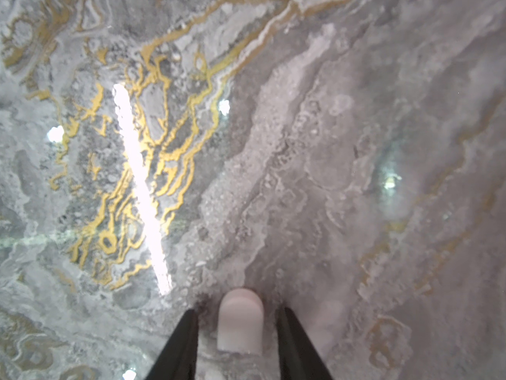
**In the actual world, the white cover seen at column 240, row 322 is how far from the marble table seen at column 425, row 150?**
About 8.0 centimetres.

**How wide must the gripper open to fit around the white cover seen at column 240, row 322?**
About 1.6 centimetres.

